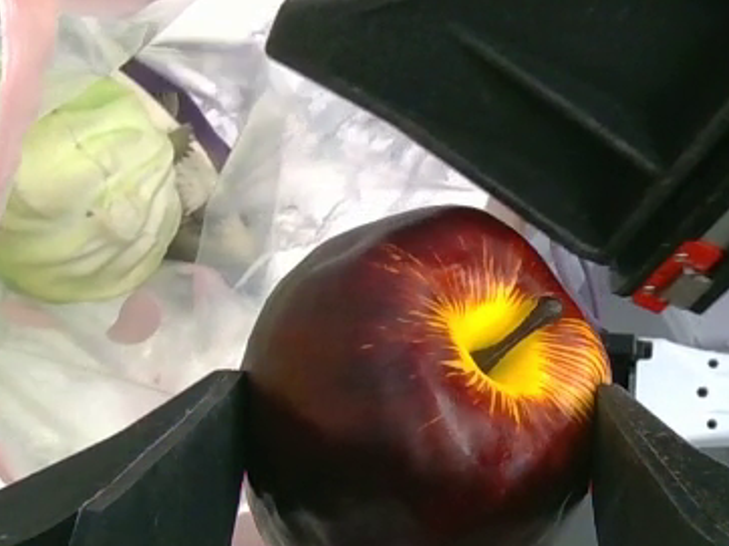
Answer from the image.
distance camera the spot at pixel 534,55 around 14.5 cm
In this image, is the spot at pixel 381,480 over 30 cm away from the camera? no
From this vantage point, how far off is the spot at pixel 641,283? around 15.0 cm
